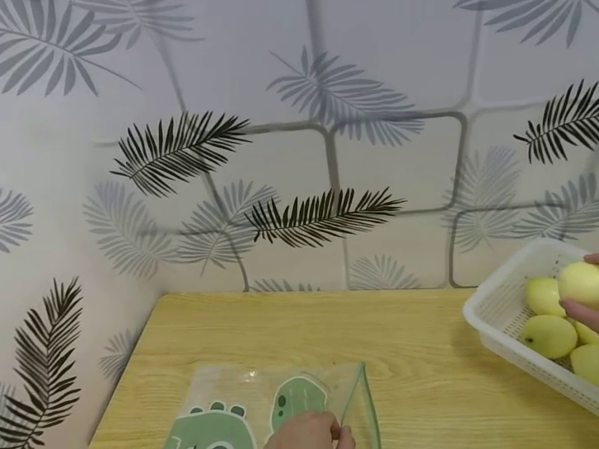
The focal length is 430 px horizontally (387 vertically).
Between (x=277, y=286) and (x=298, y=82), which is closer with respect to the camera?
(x=298, y=82)

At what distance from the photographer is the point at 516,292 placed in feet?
2.346

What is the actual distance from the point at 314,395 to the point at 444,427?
19.7cm

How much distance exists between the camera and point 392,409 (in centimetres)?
63.1

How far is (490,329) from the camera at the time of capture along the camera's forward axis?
0.604 m

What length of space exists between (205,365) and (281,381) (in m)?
0.147

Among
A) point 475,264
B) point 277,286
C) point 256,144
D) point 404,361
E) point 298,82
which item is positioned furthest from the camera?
point 277,286

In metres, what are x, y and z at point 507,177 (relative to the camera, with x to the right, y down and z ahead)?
(0.326, -0.082, 0.648)

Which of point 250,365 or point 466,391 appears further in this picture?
point 250,365

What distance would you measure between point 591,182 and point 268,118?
498mm

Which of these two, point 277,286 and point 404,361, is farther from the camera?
point 277,286

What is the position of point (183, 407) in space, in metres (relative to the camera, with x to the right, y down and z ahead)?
(-0.182, 0.320, 0.679)

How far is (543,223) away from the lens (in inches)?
27.68

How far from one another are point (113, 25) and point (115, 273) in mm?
434

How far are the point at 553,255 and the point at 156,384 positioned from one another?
2.392ft

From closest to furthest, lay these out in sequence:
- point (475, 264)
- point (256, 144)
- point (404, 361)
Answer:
point (256, 144) → point (404, 361) → point (475, 264)

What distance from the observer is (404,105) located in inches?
22.51

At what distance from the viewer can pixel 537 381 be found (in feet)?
2.062

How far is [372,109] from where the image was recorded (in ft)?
1.912

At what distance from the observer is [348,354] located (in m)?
0.716

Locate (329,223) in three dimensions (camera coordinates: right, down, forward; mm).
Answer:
(53, -2, 742)

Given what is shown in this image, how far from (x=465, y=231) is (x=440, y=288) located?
143 millimetres

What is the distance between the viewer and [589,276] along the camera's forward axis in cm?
48.9
